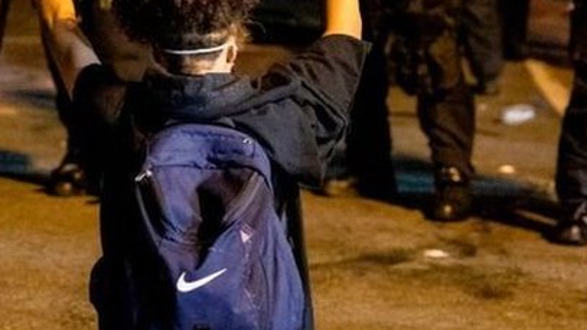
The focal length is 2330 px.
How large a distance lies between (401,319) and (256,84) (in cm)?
312

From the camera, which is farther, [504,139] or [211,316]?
[504,139]

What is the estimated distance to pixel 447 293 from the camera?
7691mm

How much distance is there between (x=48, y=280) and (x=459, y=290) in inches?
53.6

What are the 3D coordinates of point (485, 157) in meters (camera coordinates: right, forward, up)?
(0.86, 10.41, 0.03)

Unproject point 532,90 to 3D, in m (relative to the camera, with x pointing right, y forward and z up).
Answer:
(1.29, 12.62, 0.41)

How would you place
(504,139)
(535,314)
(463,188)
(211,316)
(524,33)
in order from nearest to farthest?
(211,316)
(535,314)
(463,188)
(504,139)
(524,33)

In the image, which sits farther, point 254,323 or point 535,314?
point 535,314

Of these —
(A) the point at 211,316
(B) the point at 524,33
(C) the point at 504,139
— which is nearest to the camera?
(A) the point at 211,316

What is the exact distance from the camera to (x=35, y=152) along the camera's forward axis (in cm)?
1016

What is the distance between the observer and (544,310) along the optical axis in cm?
750

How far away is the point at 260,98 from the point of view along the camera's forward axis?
4194 mm

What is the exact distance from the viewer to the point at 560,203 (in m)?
8.59

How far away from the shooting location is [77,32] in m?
4.55

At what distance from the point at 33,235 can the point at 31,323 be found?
131cm

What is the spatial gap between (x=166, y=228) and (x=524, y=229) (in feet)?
15.7

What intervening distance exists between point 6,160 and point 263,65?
3561 millimetres

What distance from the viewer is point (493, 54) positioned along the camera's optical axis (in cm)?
1177

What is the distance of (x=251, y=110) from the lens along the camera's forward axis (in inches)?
165

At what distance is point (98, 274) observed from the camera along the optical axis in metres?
4.29

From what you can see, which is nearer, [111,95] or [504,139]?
[111,95]

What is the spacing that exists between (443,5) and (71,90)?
4572 millimetres

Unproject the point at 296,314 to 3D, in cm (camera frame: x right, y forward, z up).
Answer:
(1, 431, -28)
